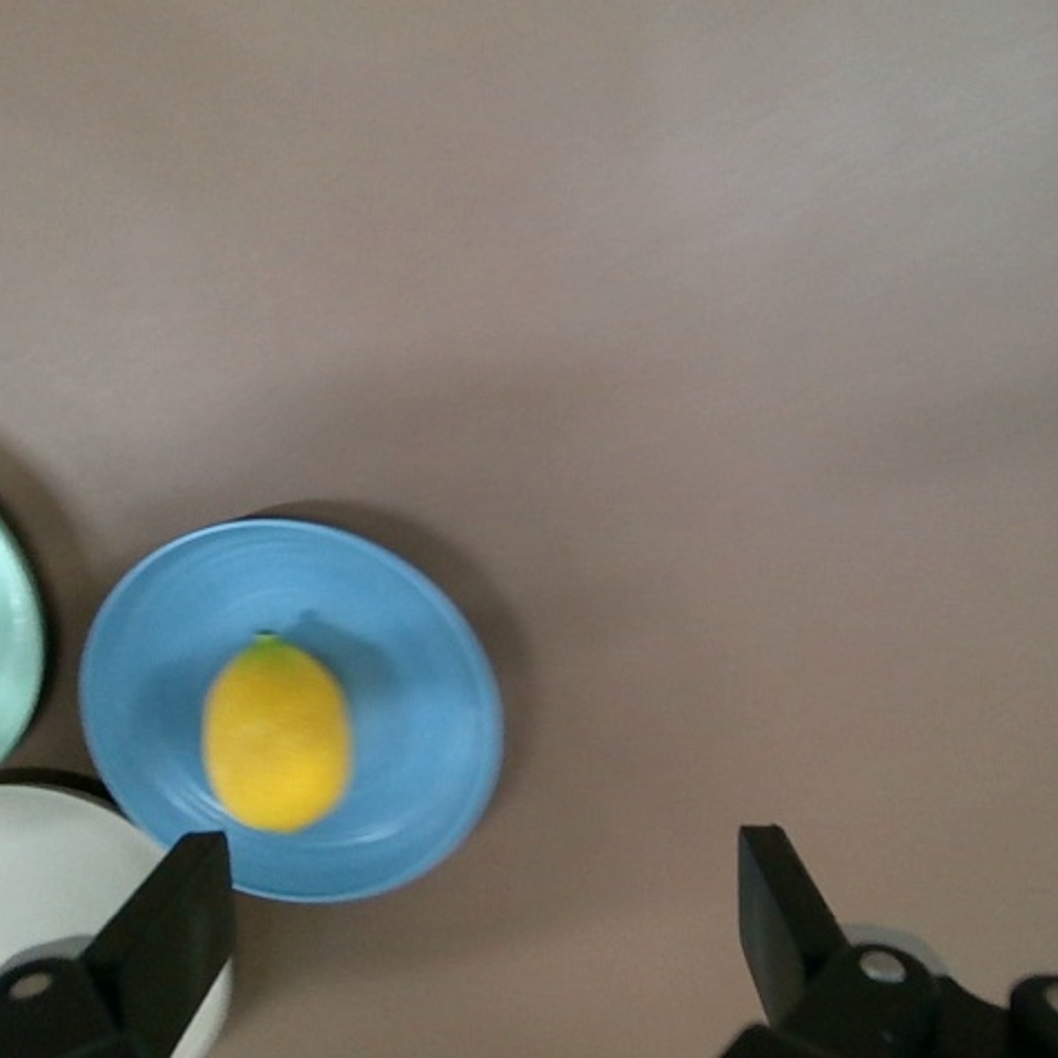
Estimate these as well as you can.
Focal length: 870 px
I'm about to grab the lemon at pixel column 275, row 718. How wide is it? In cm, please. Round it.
6
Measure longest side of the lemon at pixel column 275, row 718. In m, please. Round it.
0.08
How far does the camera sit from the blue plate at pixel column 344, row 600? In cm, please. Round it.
40
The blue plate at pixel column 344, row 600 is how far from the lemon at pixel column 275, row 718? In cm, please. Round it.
6
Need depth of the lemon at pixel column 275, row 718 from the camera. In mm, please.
363
